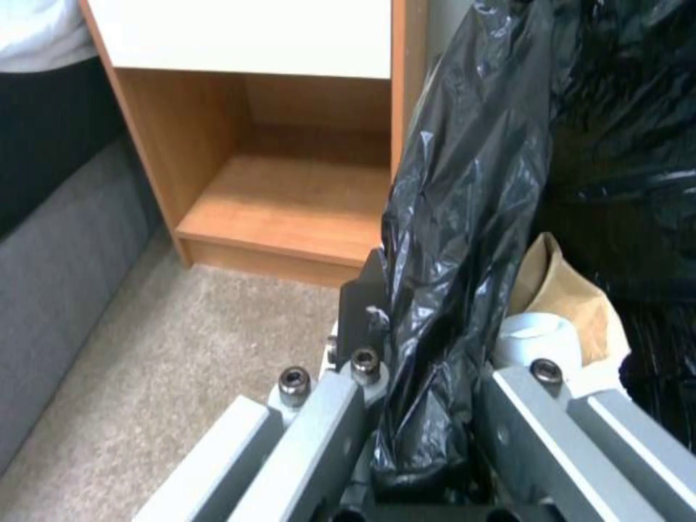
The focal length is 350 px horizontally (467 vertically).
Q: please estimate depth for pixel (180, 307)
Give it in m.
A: about 0.588 metres
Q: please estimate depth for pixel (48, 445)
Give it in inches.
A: about 18.1 inches
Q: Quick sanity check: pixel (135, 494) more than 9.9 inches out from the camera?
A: yes
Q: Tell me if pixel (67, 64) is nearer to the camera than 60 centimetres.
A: yes
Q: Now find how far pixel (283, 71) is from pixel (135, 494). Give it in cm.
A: about 41.2 centimetres
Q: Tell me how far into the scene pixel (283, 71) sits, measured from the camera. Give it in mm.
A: about 402 millimetres
